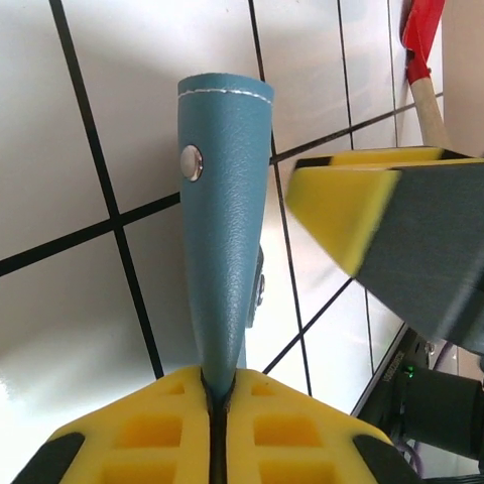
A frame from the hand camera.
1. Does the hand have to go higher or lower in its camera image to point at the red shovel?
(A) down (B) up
B
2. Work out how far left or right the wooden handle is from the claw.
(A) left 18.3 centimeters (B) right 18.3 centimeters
B
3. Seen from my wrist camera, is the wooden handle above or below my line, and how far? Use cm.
Up 1.1 centimeters
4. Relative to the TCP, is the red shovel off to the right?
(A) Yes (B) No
A
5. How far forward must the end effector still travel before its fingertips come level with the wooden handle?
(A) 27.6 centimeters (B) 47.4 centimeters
A
